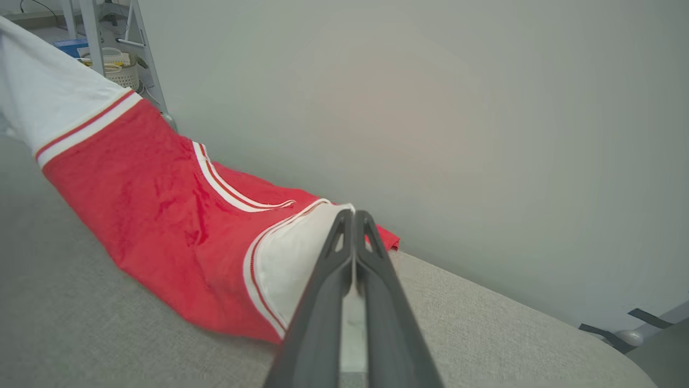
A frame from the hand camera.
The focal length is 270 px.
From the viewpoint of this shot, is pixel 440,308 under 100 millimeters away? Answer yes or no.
no
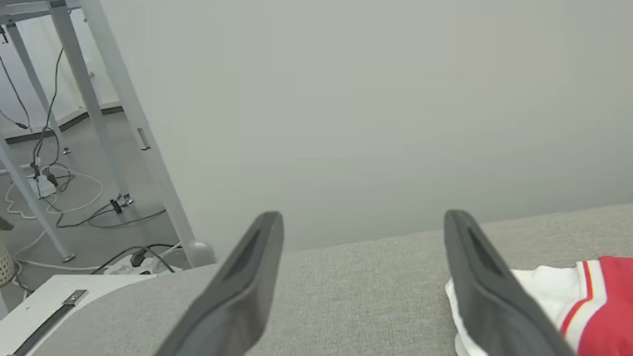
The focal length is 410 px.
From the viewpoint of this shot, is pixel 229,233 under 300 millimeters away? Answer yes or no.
no
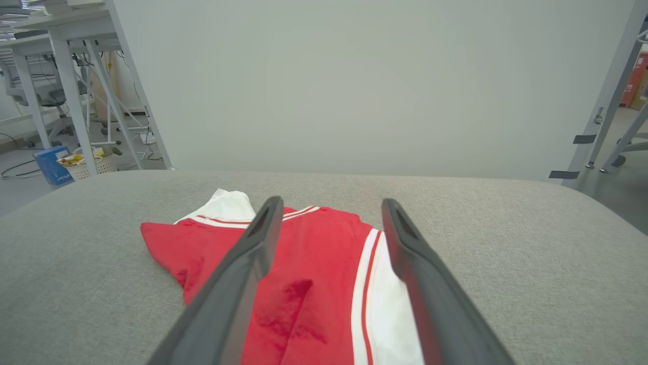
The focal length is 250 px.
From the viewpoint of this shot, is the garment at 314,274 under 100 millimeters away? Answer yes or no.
no
